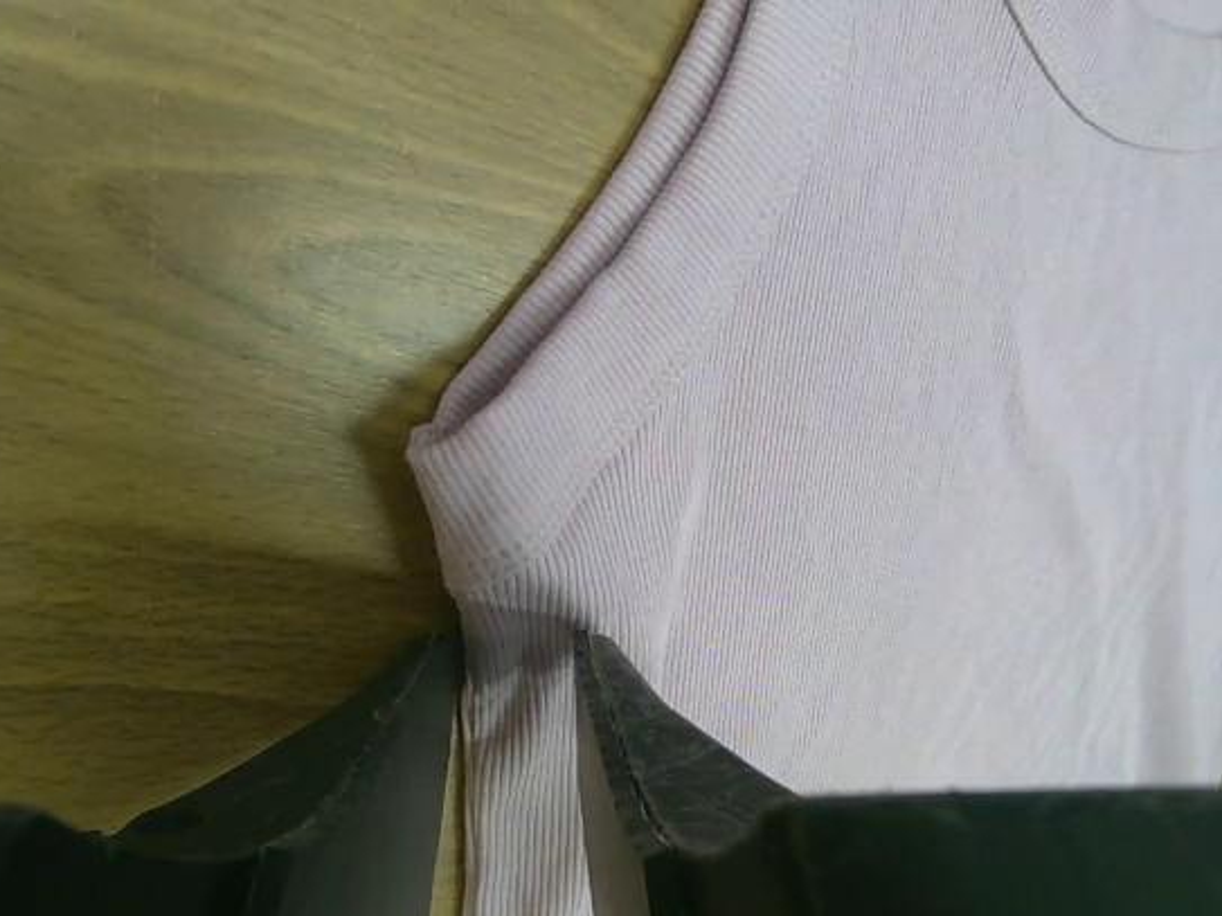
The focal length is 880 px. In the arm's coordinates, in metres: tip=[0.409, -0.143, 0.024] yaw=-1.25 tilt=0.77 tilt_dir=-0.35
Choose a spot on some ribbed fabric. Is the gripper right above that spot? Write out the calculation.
Ribbed fabric: pixel (867, 417)
Where the gripper would land: (501, 640)
Offset right in the picture ≈ 0.092 m
Offset up in the picture ≈ 0.029 m
Picture right, in the arm's axes = (cos(yaw), sin(yaw)) = (cos(-1.25), sin(-1.25)) = (0.315, -0.949)
Picture up, in the arm's axes = (-sin(yaw), cos(yaw)) = (0.949, 0.315)
Move = offset right × picture right + offset up × picture up = 0.092 × (0.315, -0.949) + 0.029 × (0.949, 0.315) = (0.057, -0.078) m
New position = tip + move = (0.409, -0.143) + (0.057, -0.078) = (0.466, -0.221) m
Distance to move = √(0.057² + (-0.078)²) = 0.097 m
Lined up (within 0.02 m)? 0.097 ≥ 0.02, so no
